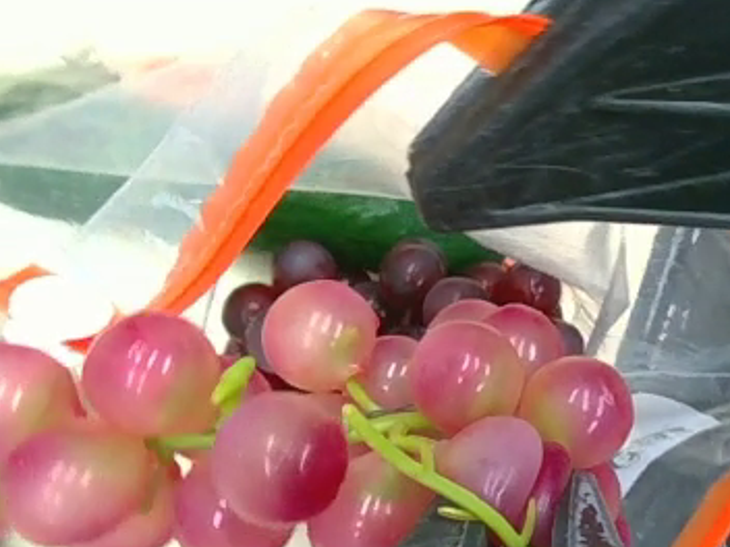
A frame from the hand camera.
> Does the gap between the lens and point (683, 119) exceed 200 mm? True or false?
False.
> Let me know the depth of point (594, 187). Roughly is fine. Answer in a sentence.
Point (594, 187) lies at roughly 156 mm from the camera.
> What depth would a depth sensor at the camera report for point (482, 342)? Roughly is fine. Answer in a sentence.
By my estimate, point (482, 342) is 129 mm from the camera.
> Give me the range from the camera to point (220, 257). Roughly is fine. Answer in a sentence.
The distance from the camera to point (220, 257) comes out to 164 mm.
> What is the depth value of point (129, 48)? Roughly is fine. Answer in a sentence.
From where the picture was taken, point (129, 48) is about 394 mm away.
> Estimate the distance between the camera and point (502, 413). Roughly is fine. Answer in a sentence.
In camera coordinates, point (502, 413) has a depth of 129 mm.
